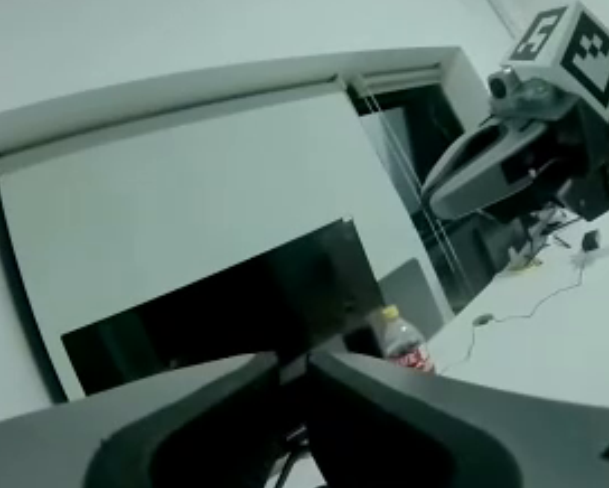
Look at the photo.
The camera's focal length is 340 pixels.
Of the two, the point at <433, 195> and the point at <493, 240>, which is closest to the camera? Answer in a sentence.
That's the point at <433, 195>.
